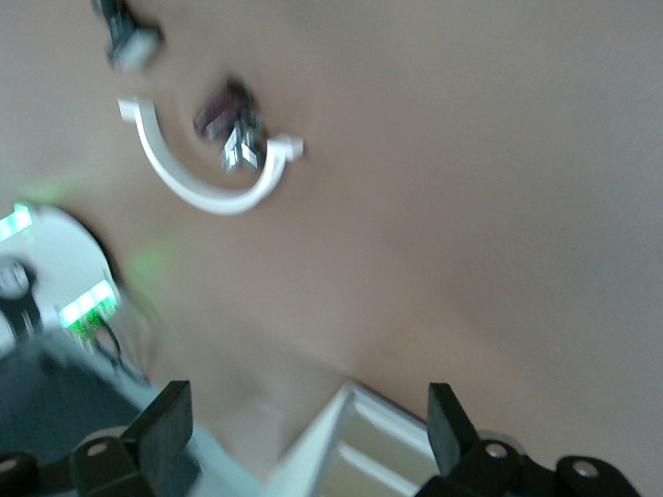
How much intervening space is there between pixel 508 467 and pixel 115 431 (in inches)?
8.77

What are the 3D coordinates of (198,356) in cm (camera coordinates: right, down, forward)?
(-22.3, 16.9, 65.3)

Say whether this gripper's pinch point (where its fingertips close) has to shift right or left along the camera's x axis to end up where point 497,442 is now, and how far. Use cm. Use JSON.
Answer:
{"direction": "right", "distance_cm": 5.5}

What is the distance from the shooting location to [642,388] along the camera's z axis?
1.287ft

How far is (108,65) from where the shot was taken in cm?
40.9

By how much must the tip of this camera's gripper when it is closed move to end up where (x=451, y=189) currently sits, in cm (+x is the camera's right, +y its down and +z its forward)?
(11.3, -11.8, 18.9)

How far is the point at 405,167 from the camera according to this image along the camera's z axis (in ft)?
1.17

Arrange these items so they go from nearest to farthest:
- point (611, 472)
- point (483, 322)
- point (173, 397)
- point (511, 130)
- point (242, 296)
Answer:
point (611, 472)
point (173, 397)
point (511, 130)
point (483, 322)
point (242, 296)

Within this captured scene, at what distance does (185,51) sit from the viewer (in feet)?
1.22

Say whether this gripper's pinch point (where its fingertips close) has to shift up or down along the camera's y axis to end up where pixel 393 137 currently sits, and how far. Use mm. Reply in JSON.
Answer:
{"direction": "up", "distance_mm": 162}

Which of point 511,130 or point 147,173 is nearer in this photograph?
point 511,130

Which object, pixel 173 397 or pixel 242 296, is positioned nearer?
pixel 173 397

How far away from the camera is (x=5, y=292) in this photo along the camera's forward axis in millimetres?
487

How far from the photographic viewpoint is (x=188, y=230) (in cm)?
50.1

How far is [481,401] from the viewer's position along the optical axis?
1.575 feet

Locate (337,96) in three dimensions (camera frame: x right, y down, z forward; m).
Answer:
(0.002, -0.134, 0.344)

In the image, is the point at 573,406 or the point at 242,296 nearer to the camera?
the point at 573,406

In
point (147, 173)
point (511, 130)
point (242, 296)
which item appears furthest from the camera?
point (242, 296)

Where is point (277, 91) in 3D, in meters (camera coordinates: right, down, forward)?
(-0.052, -0.146, 0.361)

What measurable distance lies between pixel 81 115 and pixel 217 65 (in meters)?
0.21

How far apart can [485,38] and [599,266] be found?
212mm

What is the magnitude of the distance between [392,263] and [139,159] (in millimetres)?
315

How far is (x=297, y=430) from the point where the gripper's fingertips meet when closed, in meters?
0.55

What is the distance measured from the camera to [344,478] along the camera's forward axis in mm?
459

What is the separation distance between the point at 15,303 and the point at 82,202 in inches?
5.94

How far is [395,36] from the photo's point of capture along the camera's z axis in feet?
1.00

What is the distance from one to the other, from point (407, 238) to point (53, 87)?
43.2 centimetres
